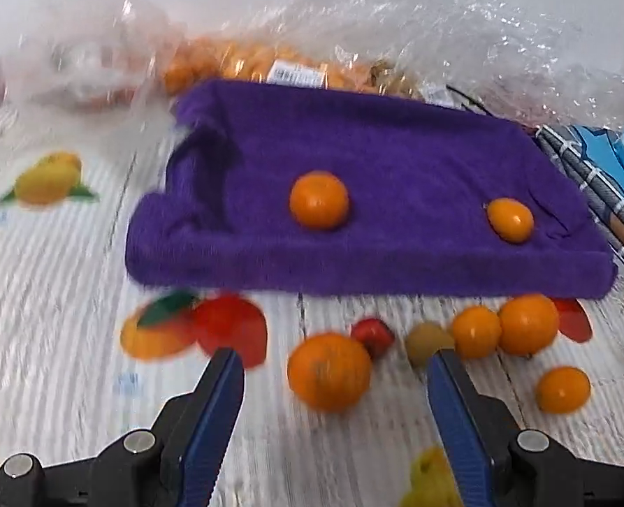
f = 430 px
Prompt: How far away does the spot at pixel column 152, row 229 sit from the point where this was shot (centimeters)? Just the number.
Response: 22.2

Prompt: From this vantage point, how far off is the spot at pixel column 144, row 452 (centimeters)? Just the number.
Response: 7.2

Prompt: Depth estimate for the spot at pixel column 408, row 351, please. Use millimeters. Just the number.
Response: 234

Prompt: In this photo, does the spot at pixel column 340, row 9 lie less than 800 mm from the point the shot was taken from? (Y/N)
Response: Y

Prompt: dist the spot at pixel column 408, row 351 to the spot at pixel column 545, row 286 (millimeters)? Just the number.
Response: 131

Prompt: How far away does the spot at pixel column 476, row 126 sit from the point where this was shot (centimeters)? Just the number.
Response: 41.8

